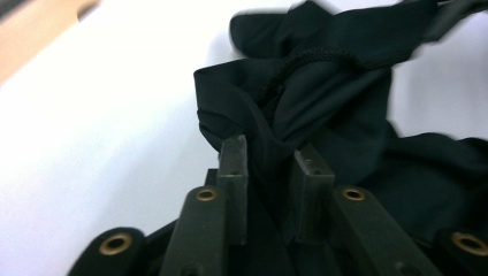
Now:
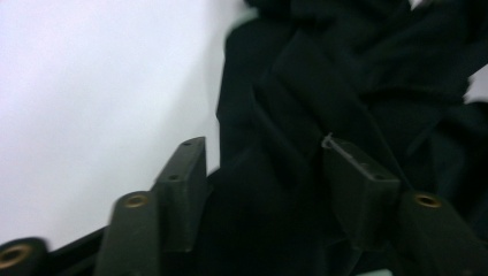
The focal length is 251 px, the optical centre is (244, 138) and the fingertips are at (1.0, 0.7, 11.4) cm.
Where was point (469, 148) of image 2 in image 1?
[468, 184]
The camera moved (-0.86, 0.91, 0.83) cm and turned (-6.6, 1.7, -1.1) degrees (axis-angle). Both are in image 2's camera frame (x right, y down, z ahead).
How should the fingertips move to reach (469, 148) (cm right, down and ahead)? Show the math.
In image 1: (468, 184)
Lens distortion: small
Corrected for the turn = (468, 184) rotated by (6.6, -1.7, 1.1) degrees = (451, 158)
Shift in x = 451 - 469 = -18 px
Pixels from centre = 451 - 244 = 207 px
Depth = (focal length * move right - pixels from centre * move ahead) / shift = (251 * (-0.86) - 207 * 0.83) / (-18) = (-215.86 - 171.81) / (-18) = -387.67 / (-18) = 21.5 cm
Right of the camera: about 19.5 cm
Down from the camera: about 0.9 cm
From the fingertips = (right, down, depth) - fingertips = (19.5, 0.9, 21.5) - (1.0, 0.7, 11.4) = (18.5, 0.2, 10.1) cm
Would closing now pinch that exact spot? no
